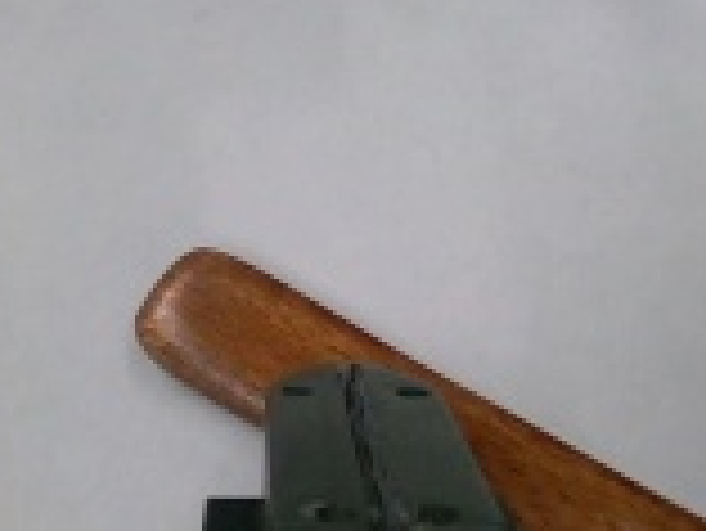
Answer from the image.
How far from the camera would you say the spot at [236, 47] is?

Around 13.9 centimetres.

what is distance between the spot at [600, 249] and the spot at [672, 416]

Around 2.2 centimetres.

Is the spot at [694, 456] more in the foreground than the spot at [568, 2]? Return a boolean.

True

What's the distance from my viewpoint to the spot at [447, 317]?

Around 12.0 centimetres.

So how far away from us is the spot at [672, 416] in this picture?

Around 11.4 centimetres.

What's the depth to the spot at [600, 249]?

Around 12.3 centimetres.

distance camera the spot at [137, 479]

Around 11.1 centimetres.

Compute the norm of the vector from the spot at [236, 47] to the spot at [447, 317].

Around 5.0 centimetres.

